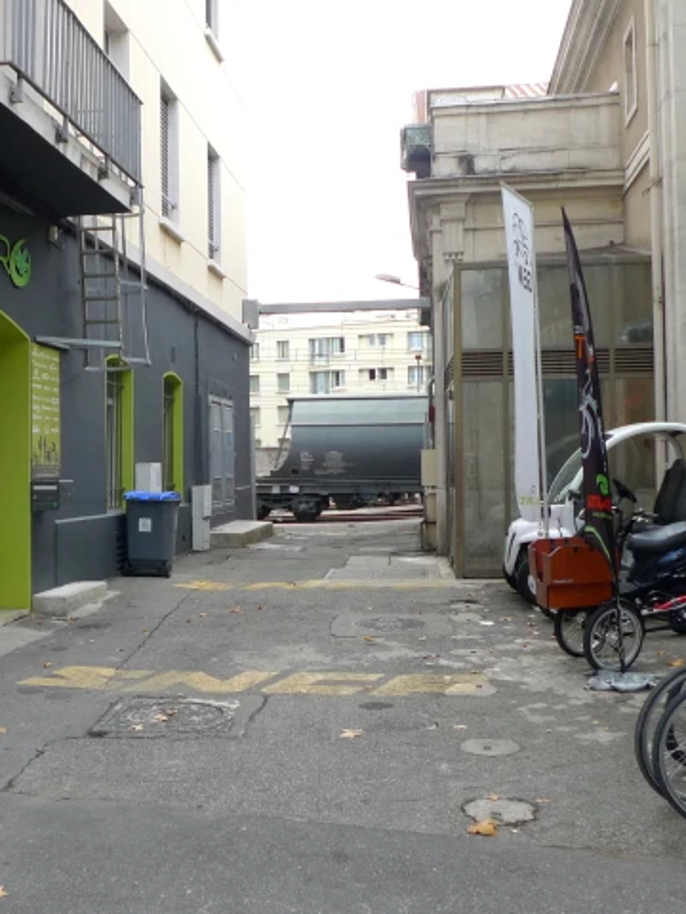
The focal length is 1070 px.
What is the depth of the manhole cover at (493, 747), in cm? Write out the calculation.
Edges: (460, 746), (519, 749)
Physical size ≈ 32.9 cm
Size in the image = √((519 - 460)² + (749 - 746)²) = 59 px
Depth = focal length · physical size / size in the image = 1070 · 32.9 / 59 = 596.7 cm
